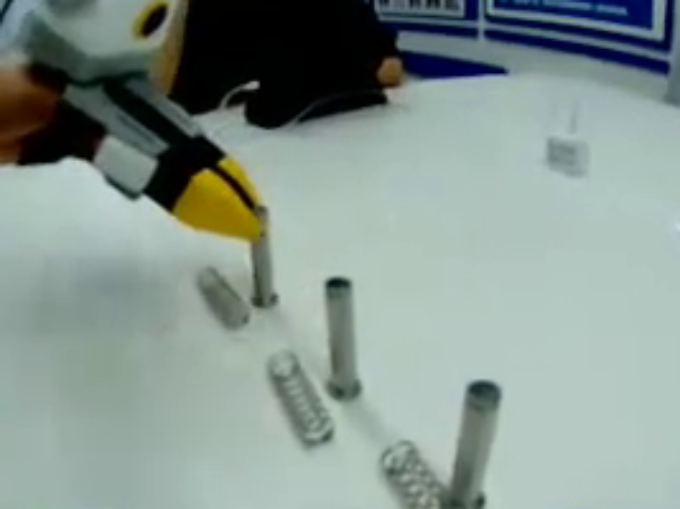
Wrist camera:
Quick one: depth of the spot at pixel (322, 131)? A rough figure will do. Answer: 67 cm
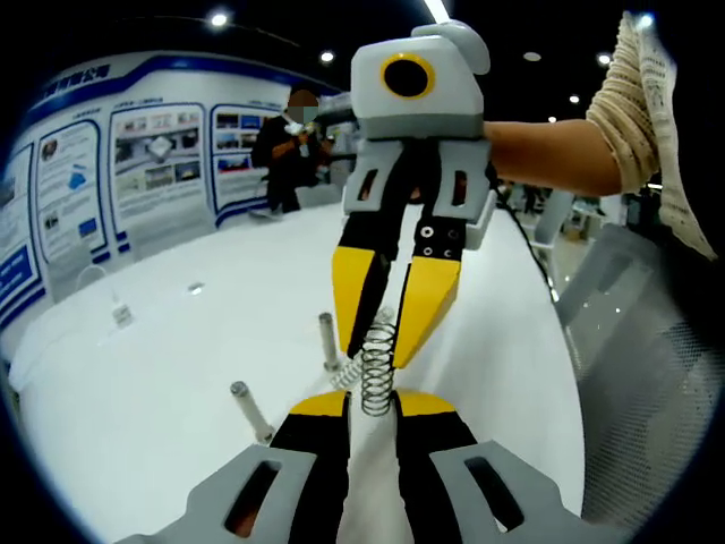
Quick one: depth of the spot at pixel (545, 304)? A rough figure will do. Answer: 29 cm
